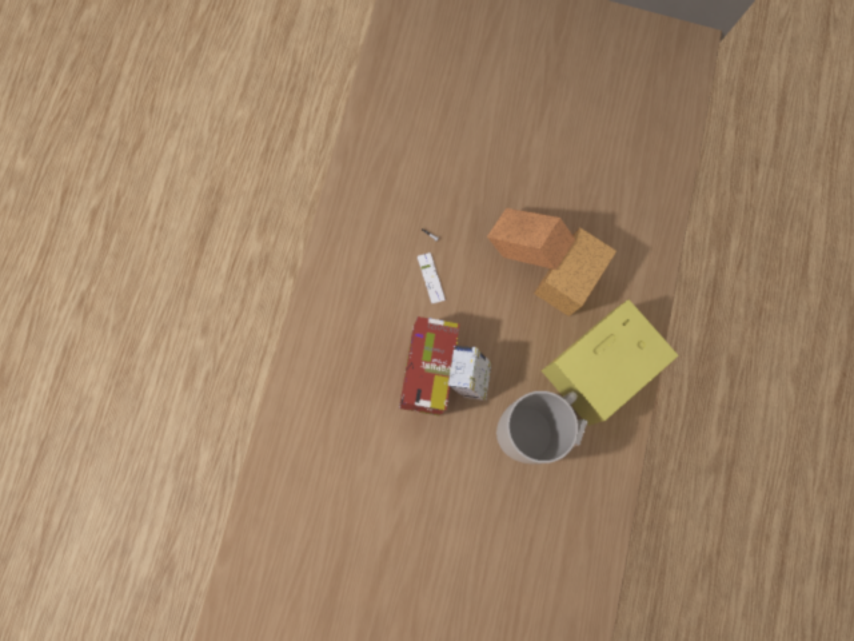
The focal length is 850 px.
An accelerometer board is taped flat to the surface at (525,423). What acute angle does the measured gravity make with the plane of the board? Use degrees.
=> About 90°
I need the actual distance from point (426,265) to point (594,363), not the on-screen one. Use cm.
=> About 27 centimetres
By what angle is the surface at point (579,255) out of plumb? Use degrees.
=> About 90°
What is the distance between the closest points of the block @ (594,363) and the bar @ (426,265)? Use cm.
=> About 17 centimetres
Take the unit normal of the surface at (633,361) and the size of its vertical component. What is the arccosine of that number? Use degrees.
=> About 0°
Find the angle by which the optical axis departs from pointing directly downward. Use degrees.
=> About 14°
